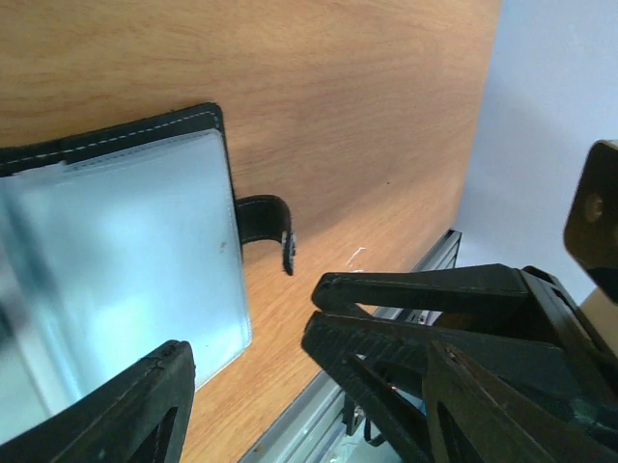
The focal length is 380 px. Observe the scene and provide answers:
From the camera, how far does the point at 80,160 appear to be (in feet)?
0.317

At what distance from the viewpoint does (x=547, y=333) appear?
0.418 ft

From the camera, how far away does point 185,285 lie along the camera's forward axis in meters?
0.125

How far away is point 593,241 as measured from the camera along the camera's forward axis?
122 mm

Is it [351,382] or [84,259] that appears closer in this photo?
[84,259]

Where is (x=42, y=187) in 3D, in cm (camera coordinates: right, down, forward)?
(-6.2, -1.0, 8.8)

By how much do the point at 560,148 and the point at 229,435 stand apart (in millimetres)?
562

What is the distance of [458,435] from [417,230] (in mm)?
355

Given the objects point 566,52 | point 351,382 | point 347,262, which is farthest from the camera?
point 566,52

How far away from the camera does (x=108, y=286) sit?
10.6 cm

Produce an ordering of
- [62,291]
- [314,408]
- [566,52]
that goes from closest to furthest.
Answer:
[62,291]
[314,408]
[566,52]

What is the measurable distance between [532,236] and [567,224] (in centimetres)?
52.4

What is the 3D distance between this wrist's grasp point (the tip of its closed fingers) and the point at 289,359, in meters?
0.155

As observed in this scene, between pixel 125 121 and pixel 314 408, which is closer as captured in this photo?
pixel 125 121

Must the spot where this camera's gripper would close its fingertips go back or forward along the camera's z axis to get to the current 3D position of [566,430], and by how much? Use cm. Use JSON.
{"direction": "back", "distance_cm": 3.9}

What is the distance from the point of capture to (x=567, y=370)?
10.9cm

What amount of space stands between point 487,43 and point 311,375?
1.474 ft

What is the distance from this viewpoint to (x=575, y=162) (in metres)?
0.524

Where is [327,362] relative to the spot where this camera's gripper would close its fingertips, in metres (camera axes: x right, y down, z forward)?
(0.007, 0.011, 0.031)

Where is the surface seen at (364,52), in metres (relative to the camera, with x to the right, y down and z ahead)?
(0.034, -0.103, 0.219)

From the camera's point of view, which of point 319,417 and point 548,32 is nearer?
point 319,417

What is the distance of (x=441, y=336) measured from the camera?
11.7 centimetres

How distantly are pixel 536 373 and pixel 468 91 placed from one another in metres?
0.421

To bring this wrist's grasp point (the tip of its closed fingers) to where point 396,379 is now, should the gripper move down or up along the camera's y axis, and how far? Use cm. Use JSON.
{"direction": "down", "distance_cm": 2.2}

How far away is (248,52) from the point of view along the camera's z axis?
0.145 m

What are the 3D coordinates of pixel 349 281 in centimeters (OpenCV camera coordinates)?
(1.6, 2.0, 14.1)

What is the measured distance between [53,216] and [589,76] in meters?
0.615
